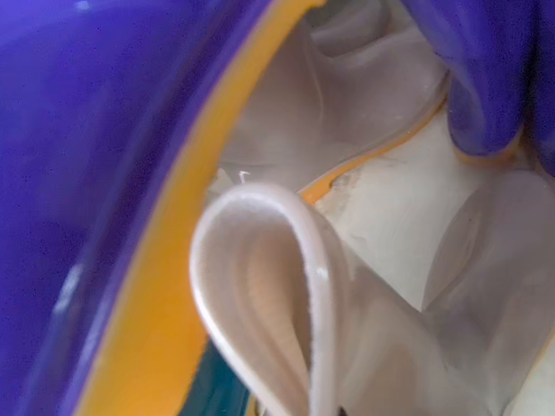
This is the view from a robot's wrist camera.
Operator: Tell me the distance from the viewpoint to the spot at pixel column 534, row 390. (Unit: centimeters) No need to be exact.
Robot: The spot at pixel column 534, row 390 sits about 25 cm away.
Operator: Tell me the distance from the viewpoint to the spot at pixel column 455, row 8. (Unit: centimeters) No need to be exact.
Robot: The spot at pixel column 455, row 8 sits about 17 cm away.
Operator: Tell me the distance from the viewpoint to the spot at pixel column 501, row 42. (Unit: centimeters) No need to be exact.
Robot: The spot at pixel column 501, row 42 sits about 20 cm away.
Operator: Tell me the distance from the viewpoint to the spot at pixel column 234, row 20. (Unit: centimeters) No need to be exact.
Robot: The spot at pixel column 234, row 20 sits about 8 cm away.
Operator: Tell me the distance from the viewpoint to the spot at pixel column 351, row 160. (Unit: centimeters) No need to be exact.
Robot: The spot at pixel column 351, row 160 sits about 39 cm away.
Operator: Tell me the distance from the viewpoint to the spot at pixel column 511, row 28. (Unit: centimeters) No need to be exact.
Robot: The spot at pixel column 511, row 28 sits about 20 cm away.
